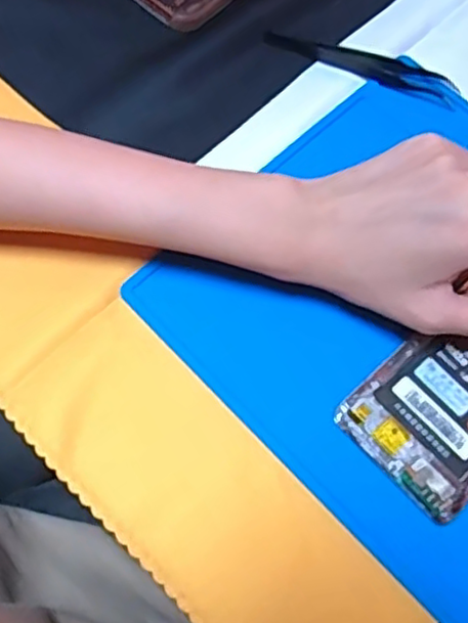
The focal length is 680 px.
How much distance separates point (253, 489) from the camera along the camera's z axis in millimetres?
317

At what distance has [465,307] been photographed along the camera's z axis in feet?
1.040

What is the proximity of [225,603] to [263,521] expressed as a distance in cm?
3.9

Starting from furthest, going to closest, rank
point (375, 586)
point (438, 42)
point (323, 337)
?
1. point (438, 42)
2. point (323, 337)
3. point (375, 586)

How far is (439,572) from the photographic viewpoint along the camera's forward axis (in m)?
0.313

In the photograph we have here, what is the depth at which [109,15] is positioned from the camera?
419mm

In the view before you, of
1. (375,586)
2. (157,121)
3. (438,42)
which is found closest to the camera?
(375,586)

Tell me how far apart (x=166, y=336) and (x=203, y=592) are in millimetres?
123

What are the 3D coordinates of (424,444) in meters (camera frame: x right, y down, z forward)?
(0.089, 0.063, 0.330)

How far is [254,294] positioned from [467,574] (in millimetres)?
162

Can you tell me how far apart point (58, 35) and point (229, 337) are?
0.723 feet

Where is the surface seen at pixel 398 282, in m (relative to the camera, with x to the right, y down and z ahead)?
(0.073, -0.013, 0.312)

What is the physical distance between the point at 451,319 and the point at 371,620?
138 mm

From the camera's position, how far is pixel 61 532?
0.468 meters

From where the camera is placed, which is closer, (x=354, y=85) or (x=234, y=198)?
(x=234, y=198)

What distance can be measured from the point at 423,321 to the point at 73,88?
9.27 inches

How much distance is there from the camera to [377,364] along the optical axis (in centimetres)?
34.5

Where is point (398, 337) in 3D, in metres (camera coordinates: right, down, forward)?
(0.082, 0.013, 0.349)

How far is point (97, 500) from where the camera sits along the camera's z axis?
12.28 inches

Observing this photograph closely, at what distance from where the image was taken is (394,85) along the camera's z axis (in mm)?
408

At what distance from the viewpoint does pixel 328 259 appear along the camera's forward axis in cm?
31.8

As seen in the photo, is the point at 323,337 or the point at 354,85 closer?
the point at 323,337

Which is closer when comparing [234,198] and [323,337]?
[234,198]
